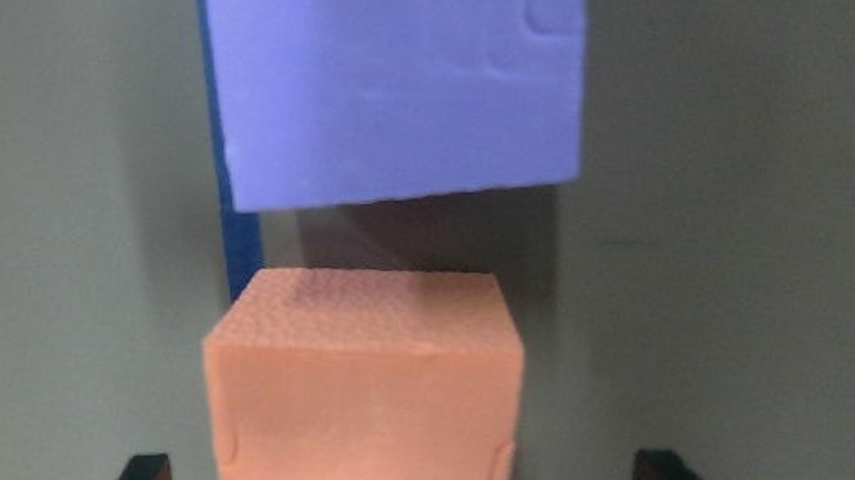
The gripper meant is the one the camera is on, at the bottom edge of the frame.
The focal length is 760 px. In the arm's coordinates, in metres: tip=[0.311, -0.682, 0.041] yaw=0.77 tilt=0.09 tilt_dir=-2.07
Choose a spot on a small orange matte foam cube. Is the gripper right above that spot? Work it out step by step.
Small orange matte foam cube: at (367, 387)
Where the gripper would land: (401, 468)
Gap right in the picture ~ -0.005 m
Gap up in the picture ~ 0.027 m
Picture right, in the arm's axes = (cos(yaw), sin(yaw)) = (cos(0.77), sin(0.77)) = (0.718, 0.696)
Picture up, in the arm's axes = (-sin(yaw), cos(yaw)) = (-0.696, 0.718)
Move = gap right * picture right + gap up * picture up = -0.005 * (0.718, 0.696) + 0.027 * (-0.696, 0.718) = (-0.022, 0.016) m
Target = tip + move = (0.311, -0.682) + (-0.022, 0.016) = (0.289, -0.666) m
Distance to move = sqrt((-0.022)**2 + 0.016**2) = 0.027 m
Lined up (within 0.02 m)? 0.027 >= 0.02, so no
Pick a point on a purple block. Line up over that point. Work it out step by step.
Purple block: at (395, 33)
Where the gripper would land: (401, 468)
Gap right in the picture ~ 0.002 m
Gap up in the picture ~ 0.083 m
Picture right, in the arm's axes = (cos(yaw), sin(yaw)) = (cos(0.77), sin(0.77)) = (0.718, 0.696)
Picture up, in the arm's axes = (-sin(yaw), cos(yaw)) = (-0.696, 0.718)
Move = gap right * picture right + gap up * picture up = 0.002 * (0.718, 0.696) + 0.083 * (-0.696, 0.718) = (-0.056, 0.061) m
Target = tip + move = (0.311, -0.682) + (-0.056, 0.061) = (0.255, -0.621) m
Distance to move = sqrt((-0.056)**2 + 0.061**2) = 0.083 m
Already lined up (within 0.02 m)? 0.083 >= 0.02, so no
